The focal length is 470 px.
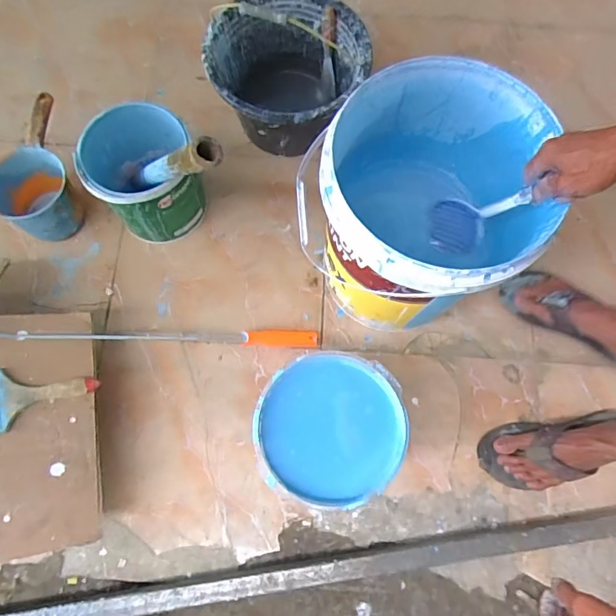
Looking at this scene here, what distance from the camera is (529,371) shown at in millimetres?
880

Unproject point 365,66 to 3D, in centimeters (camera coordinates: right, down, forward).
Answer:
(10.2, -42.7, 83.1)

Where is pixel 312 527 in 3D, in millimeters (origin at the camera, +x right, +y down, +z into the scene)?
(8, 371, 792)

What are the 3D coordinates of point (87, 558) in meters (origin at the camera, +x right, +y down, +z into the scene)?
(-0.360, 0.409, 0.765)

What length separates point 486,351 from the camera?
2.920 ft

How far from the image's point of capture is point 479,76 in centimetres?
63.6

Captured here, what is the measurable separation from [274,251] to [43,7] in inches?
31.35

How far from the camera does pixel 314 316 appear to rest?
89.8 cm

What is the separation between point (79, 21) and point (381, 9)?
719 millimetres

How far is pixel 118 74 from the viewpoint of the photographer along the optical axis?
1.076 meters

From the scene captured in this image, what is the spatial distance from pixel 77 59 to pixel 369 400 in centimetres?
101.5

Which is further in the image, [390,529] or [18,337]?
[390,529]

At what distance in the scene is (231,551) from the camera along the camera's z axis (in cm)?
77.5

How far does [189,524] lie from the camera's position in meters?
0.784

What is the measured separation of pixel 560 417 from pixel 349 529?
434 millimetres

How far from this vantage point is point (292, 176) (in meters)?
0.971

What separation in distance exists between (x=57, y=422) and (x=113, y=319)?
0.773 feet

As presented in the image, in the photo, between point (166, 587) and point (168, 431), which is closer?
point (166, 587)

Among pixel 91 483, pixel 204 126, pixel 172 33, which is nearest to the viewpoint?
pixel 91 483

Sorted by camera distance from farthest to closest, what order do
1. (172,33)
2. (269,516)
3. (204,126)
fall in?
(172,33)
(204,126)
(269,516)

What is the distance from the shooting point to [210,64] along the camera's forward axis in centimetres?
82.7

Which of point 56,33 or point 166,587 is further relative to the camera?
point 56,33

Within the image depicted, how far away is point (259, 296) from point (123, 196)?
1.001ft
